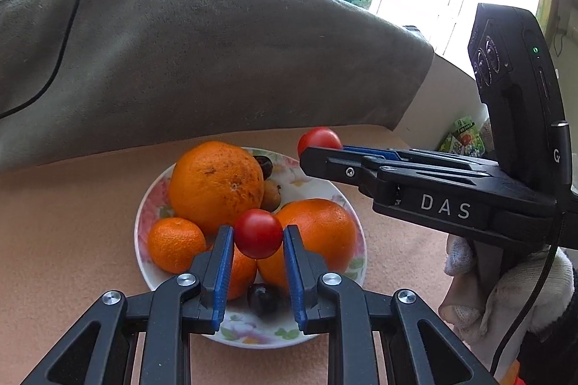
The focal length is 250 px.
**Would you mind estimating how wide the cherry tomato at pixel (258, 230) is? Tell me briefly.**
To fit around the cherry tomato at pixel (258, 230), the fingers should spread 2.4 centimeters.

